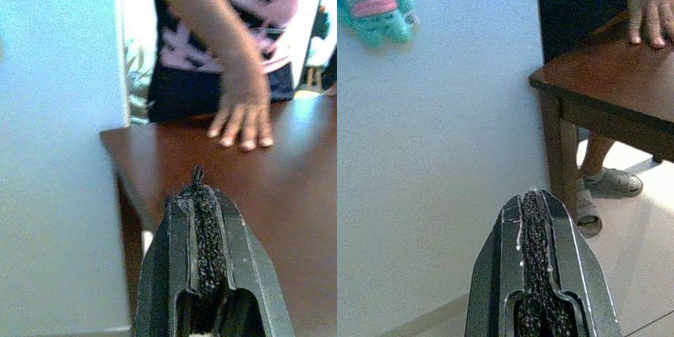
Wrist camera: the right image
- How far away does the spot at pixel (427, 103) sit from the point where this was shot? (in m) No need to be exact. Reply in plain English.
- The camera depth at the spot at pixel (427, 103) is 0.42 m.
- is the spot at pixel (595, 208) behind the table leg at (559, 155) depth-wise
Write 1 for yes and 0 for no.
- 1
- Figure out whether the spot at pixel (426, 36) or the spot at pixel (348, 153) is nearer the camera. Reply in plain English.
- Between the spot at pixel (426, 36) and the spot at pixel (348, 153), the nearer to the camera turns out to be the spot at pixel (426, 36).
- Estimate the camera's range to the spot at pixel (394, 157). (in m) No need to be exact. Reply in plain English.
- The picture puts the spot at pixel (394, 157) at a depth of 0.45 m.
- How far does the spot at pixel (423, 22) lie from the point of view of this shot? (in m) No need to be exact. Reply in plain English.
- In this image, the depth of the spot at pixel (423, 22) is roughly 0.35 m.
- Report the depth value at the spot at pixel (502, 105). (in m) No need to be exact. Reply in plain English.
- The camera depth at the spot at pixel (502, 105) is 0.46 m.
